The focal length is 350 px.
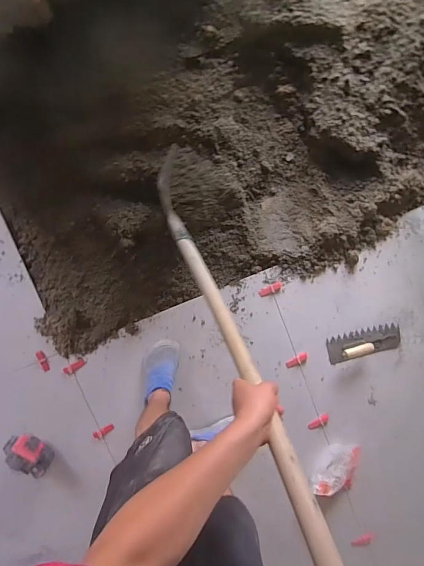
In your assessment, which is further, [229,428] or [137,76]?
[137,76]

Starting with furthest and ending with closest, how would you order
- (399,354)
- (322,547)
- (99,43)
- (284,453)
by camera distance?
(399,354) > (99,43) > (284,453) > (322,547)

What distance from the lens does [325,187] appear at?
4.148 feet

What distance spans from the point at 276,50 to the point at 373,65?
0.331 m

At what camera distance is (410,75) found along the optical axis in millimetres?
1122

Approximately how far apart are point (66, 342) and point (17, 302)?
0.209 m

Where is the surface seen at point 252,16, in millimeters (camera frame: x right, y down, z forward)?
(128, -832, 1107)

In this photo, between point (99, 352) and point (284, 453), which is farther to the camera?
point (99, 352)

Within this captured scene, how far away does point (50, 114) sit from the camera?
1.100 metres

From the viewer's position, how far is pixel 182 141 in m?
1.161

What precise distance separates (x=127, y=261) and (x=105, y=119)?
49.1 cm

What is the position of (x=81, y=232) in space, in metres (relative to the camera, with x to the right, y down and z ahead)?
(-0.425, -0.165, 1.152)

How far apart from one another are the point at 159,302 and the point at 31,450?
618 millimetres

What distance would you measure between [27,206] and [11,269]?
21.6 cm

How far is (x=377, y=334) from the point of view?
1327mm

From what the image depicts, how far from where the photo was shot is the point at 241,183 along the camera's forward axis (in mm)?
1246

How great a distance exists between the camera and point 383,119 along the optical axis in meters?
1.196

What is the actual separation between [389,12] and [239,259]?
91.5cm

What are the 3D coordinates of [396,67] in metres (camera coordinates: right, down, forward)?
(0.595, -0.692, 1.139)

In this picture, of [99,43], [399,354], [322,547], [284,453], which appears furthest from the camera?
[399,354]

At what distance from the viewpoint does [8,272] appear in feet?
3.848

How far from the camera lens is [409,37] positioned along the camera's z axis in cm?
110.1
